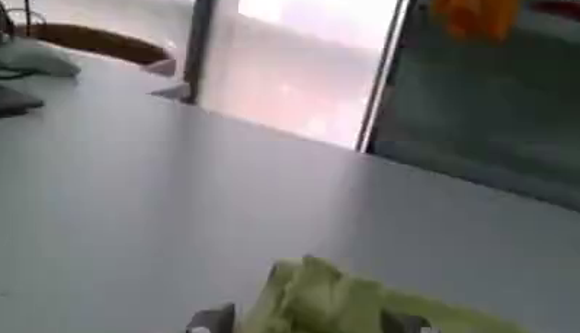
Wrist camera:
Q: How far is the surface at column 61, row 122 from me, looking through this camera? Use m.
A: 0.47
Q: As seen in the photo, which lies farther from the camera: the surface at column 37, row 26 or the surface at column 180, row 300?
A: surface at column 37, row 26
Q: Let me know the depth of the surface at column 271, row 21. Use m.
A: 1.78
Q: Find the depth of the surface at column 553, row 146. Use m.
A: 1.50
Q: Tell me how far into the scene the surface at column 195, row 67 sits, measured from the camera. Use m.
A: 1.86
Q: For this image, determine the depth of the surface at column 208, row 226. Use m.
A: 0.32
